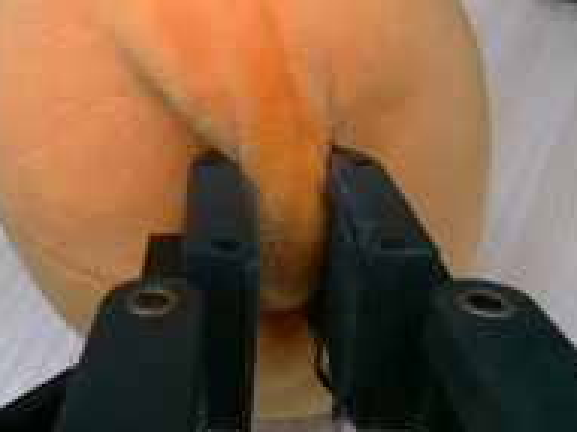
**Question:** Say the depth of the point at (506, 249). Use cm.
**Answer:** It's roughly 21.3 cm from the lens.

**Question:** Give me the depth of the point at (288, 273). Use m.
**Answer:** Roughly 0.096 m.

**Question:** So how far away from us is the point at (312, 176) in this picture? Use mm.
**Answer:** Approximately 95 mm.

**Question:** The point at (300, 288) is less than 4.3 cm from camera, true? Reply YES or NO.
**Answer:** NO

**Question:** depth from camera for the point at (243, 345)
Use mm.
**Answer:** It's 80 mm away.

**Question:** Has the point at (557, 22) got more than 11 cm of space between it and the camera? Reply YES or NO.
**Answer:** YES

